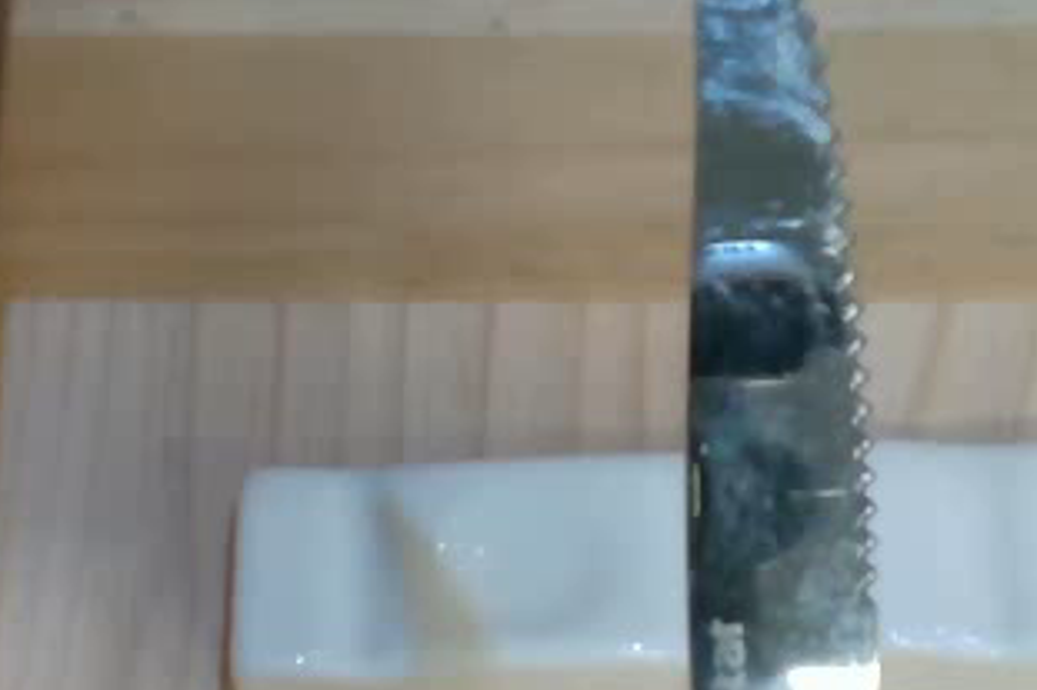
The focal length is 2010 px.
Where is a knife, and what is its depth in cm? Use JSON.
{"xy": [778, 481], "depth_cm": 16.9}
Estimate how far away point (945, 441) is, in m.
0.37
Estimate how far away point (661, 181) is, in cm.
34.3
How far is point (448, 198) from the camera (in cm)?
34.8
